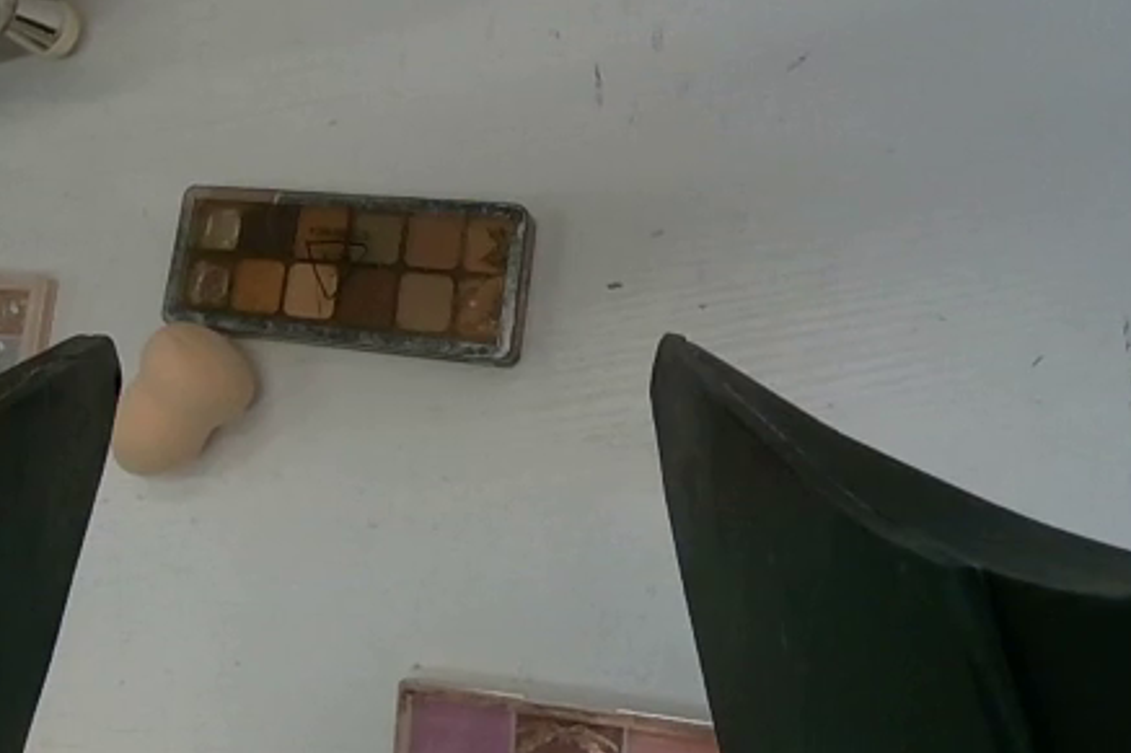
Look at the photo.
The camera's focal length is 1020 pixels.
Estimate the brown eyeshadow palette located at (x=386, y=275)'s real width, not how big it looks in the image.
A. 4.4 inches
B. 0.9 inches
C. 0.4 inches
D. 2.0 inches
D
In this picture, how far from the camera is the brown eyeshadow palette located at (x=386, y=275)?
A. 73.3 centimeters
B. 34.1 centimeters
B
